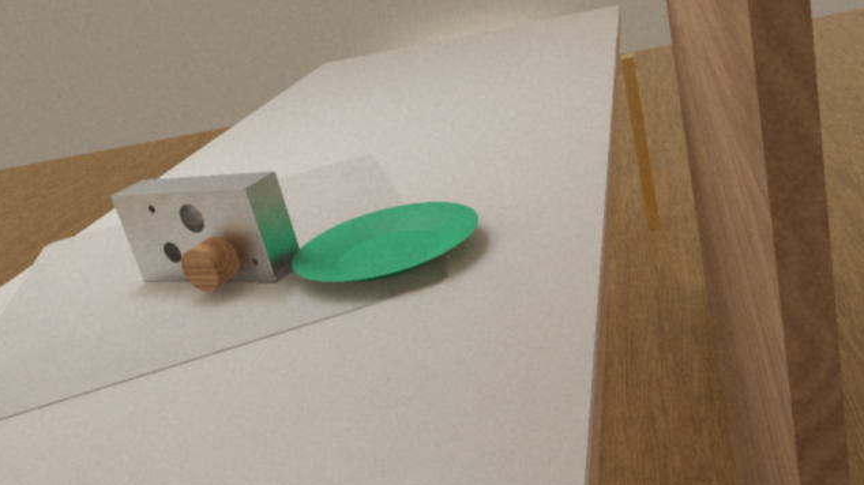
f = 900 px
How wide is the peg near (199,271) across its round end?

45 mm

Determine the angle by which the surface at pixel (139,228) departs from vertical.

0 deg

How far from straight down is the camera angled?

70 deg

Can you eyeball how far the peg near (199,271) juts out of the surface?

32 mm

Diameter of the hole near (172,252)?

24 mm

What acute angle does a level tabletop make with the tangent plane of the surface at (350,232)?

21 deg

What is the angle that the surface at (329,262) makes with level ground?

23 deg

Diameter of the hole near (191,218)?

31 mm

